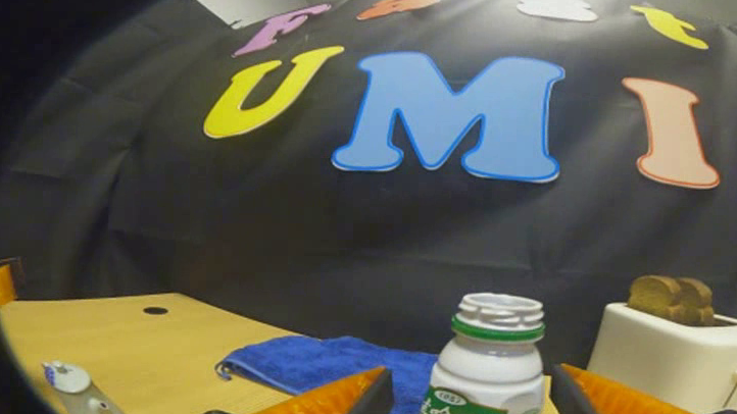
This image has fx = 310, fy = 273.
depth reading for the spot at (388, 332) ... 0.46m
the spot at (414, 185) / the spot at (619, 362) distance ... 0.41m
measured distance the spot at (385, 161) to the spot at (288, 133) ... 0.24m
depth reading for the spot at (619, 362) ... 0.23m
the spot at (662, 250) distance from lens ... 0.31m
